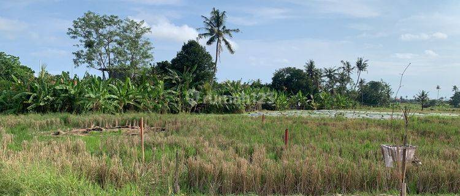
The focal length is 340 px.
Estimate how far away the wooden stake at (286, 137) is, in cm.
721.1
